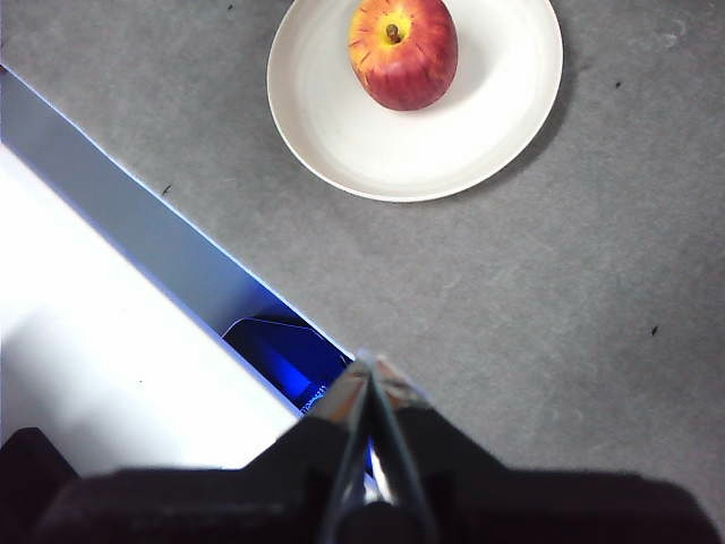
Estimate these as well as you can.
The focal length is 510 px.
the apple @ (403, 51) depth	306 millimeters
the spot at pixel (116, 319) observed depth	367 millimeters
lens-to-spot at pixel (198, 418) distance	342 millimeters
